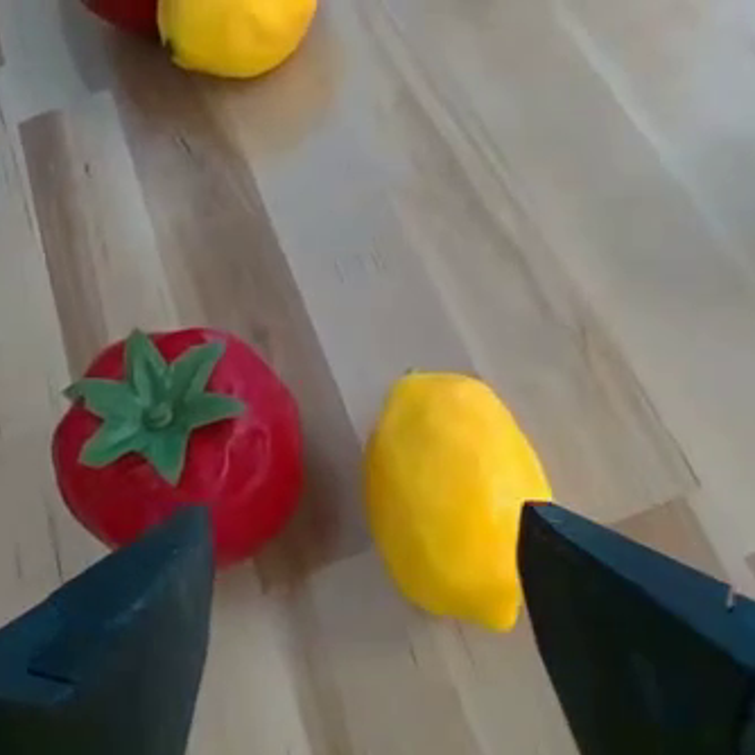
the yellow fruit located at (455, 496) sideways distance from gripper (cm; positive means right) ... +2.4
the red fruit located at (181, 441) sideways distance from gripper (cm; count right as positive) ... -4.2
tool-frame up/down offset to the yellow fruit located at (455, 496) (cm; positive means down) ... +2.7
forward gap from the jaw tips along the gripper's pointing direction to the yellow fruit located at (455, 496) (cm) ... 6.3
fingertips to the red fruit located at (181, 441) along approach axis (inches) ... 2.6
